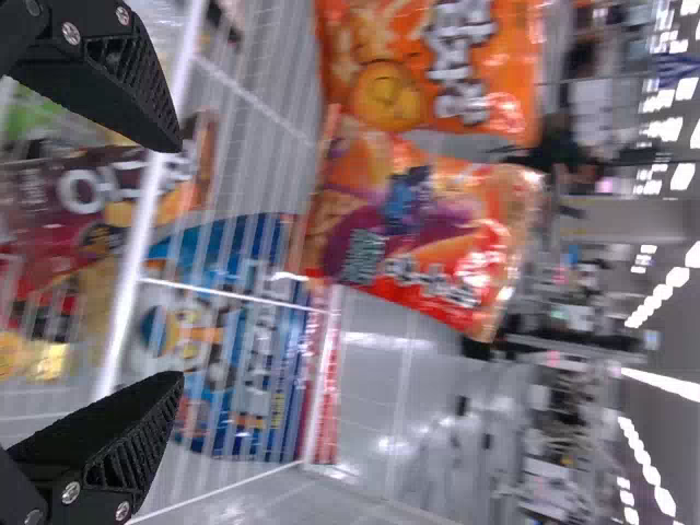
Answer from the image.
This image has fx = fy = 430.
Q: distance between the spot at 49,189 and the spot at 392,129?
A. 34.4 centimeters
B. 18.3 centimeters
A
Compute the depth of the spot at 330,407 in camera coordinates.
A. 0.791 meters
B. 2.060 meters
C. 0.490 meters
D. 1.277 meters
C
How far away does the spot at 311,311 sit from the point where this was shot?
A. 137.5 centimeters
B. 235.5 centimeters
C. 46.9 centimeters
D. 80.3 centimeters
C
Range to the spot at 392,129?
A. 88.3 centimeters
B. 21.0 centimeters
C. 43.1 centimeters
C
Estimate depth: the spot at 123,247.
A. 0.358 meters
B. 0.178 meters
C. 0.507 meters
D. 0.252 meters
C
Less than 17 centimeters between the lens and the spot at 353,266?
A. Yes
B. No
B
